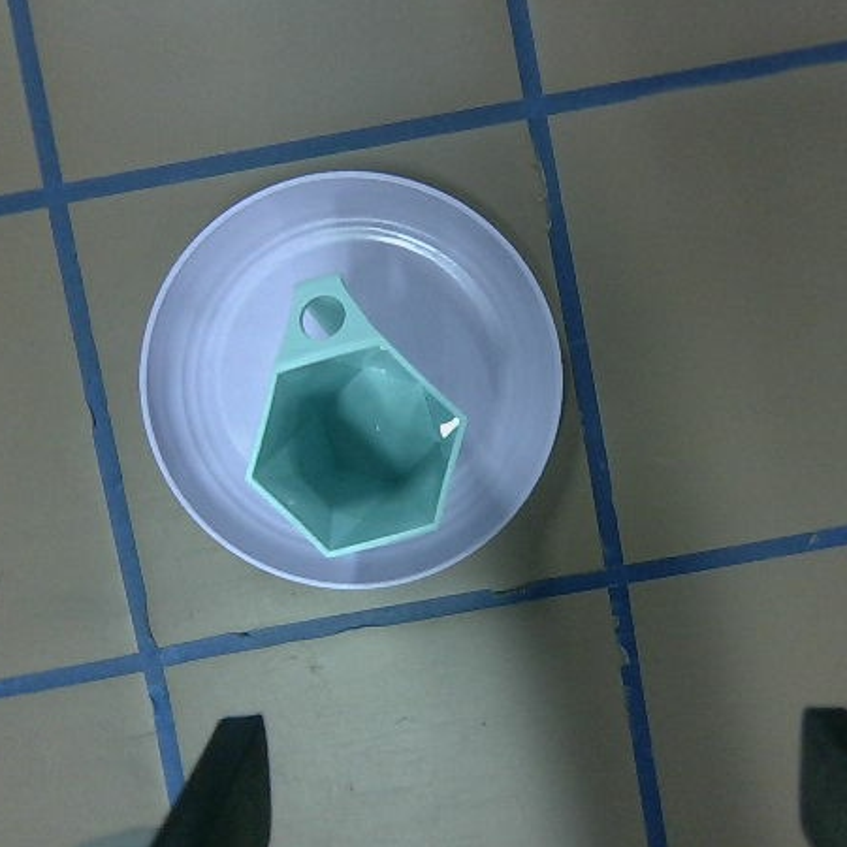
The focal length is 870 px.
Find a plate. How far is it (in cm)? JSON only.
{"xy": [431, 273], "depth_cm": 42.8}
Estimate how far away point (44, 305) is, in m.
0.43
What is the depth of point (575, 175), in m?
0.43
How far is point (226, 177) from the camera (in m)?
0.43
